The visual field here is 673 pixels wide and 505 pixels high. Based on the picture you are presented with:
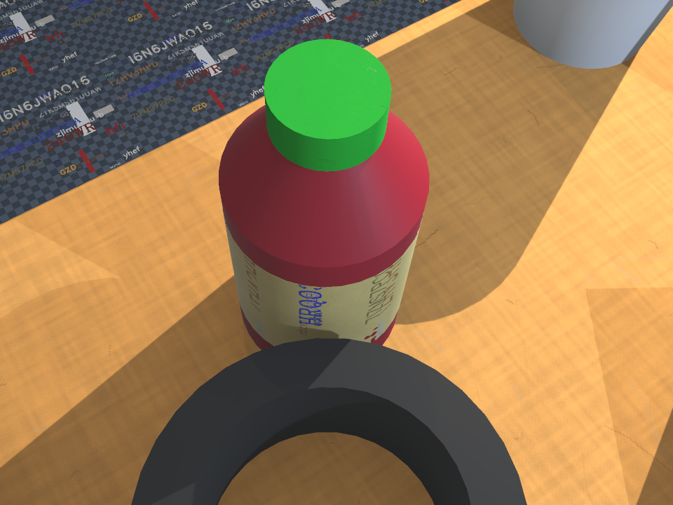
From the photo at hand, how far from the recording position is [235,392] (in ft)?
0.729

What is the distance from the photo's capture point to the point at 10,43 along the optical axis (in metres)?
1.388

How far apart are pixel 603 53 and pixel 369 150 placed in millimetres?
192

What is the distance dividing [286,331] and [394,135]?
3.01 inches

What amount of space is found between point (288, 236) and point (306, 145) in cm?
2.8

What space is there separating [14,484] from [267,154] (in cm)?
14.5

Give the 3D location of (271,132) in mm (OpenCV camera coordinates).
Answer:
(-16, -29, 189)

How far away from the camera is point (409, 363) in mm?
228

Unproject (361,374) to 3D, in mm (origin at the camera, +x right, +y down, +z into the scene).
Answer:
(7, 35, 226)

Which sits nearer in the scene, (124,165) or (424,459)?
(424,459)

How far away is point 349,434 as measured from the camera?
266 millimetres

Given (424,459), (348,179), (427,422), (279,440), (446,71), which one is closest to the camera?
(348,179)

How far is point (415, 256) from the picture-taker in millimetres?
299

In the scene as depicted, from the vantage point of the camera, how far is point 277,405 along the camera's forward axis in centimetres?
22.9

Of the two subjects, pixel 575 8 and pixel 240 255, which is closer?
pixel 240 255

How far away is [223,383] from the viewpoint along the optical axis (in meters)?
0.223

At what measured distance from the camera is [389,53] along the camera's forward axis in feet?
1.137
